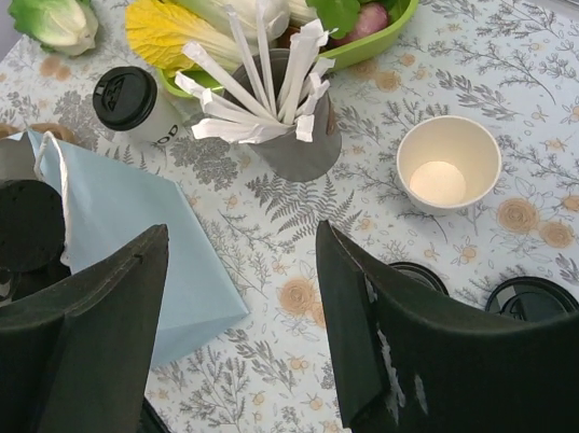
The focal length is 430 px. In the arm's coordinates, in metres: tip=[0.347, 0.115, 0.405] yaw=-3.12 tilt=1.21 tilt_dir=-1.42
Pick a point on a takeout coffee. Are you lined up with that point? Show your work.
Takeout coffee: pixel (129, 103)
Spot straight below the gripper: (353, 291)
Gap right in the picture ~ -0.248 m
Gap up in the picture ~ 0.226 m
Picture right, in the arm's axes = (cos(yaw), sin(yaw)) = (cos(-3.12), sin(-3.12)) = (-1.000, -0.022)
Picture up, in the arm's axes = (-sin(yaw), cos(yaw)) = (0.022, -1.000)
Move = gap right * picture right + gap up * picture up = -0.248 * (-1.000, -0.022) + 0.226 * (0.022, -1.000) = (0.253, -0.221) m
Target = tip + move = (0.347, 0.115) + (0.253, -0.221) = (0.600, -0.106) m
Length of the move = sqrt(0.253**2 + (-0.221)**2) = 0.336 m
Lined up (within 0.02 m)? 0.336 >= 0.02, so no
